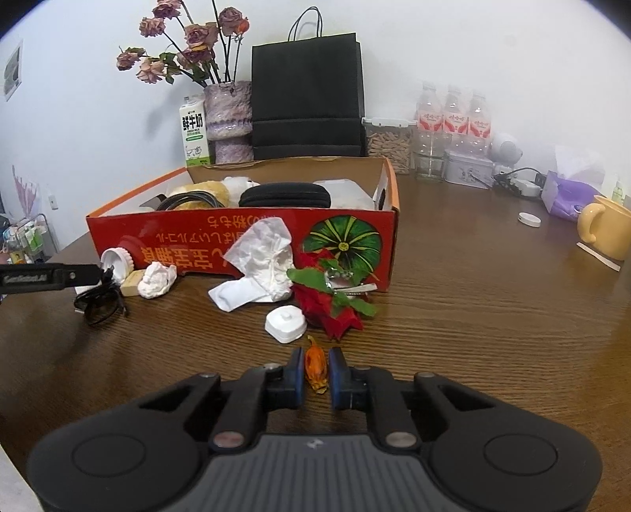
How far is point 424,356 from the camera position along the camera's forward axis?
0.589 feet

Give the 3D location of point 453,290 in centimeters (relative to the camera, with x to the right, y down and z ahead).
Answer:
(11.9, 0.6, 23.7)

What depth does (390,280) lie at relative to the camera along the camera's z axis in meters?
0.254

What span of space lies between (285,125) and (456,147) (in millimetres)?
392

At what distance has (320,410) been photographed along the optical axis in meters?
0.150

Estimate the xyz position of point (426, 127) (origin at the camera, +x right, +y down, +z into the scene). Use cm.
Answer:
(24.6, -35.1, 55.7)

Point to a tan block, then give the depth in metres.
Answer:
(131, 283), 0.245 metres

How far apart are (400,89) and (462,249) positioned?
1.697 feet

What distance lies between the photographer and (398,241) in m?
0.318

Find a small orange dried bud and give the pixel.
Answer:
[315,364]

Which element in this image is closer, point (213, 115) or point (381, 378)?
point (381, 378)

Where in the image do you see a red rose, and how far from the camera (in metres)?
[335, 310], 0.186 metres

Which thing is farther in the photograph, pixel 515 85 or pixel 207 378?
pixel 515 85

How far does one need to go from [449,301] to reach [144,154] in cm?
105.5

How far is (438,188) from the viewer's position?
1.685ft

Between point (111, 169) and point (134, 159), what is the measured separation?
0.161 m

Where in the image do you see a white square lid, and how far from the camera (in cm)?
[285,324], 19.7 cm

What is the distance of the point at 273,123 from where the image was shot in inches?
23.67

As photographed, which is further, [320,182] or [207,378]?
[320,182]

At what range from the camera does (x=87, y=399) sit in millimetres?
147

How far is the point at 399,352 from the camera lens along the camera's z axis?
18.5 cm
